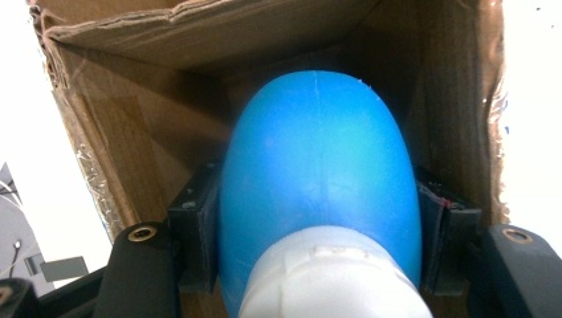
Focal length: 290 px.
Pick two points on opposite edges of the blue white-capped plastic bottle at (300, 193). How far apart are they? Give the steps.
Real span ≈ 5.3 cm
Endpoints: (222, 193), (415, 193)
Span in pixels = 415 - 222 = 193 px
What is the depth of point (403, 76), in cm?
10.9
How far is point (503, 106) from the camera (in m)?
0.07
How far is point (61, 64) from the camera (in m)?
0.07
